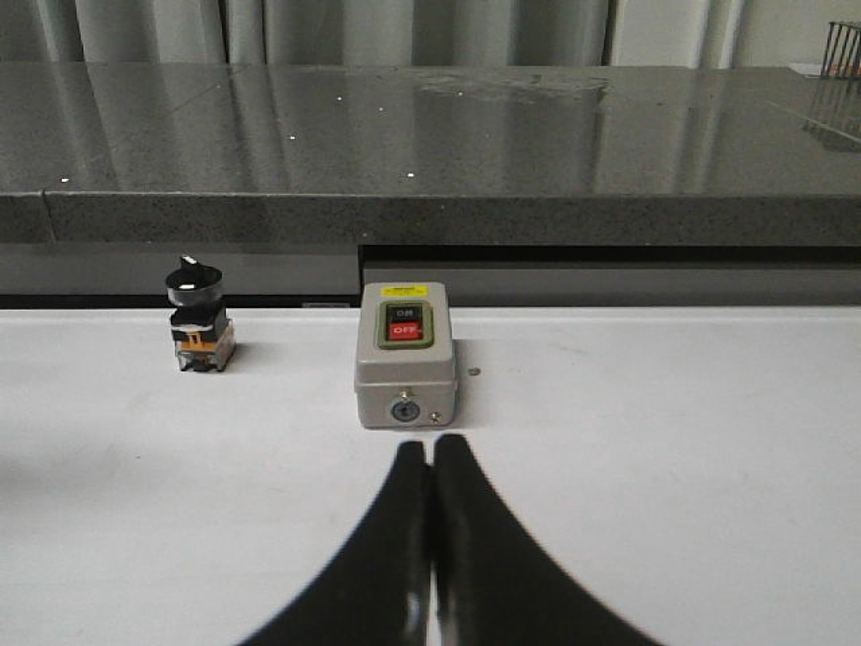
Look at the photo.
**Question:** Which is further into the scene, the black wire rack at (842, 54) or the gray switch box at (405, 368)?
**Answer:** The black wire rack.

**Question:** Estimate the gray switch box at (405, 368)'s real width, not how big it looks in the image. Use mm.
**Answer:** Around 56 mm.

